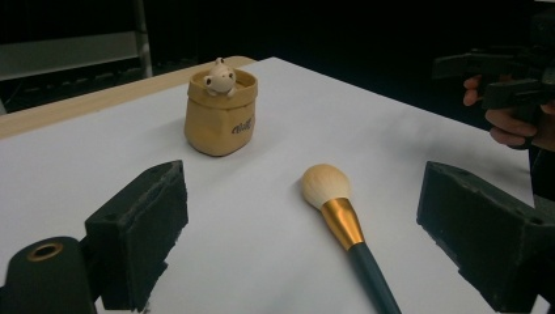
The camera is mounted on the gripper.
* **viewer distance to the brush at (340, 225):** 24.2 cm
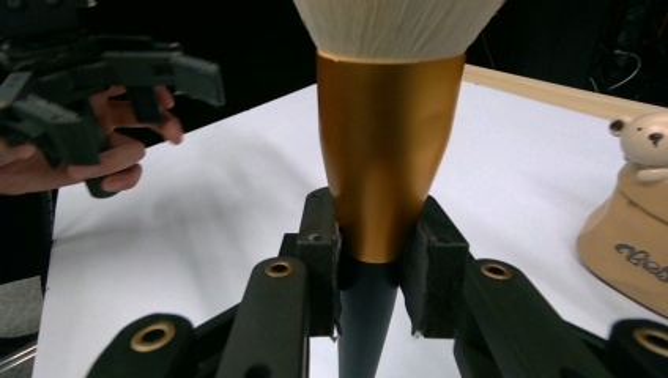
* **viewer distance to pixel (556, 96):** 42.4 cm
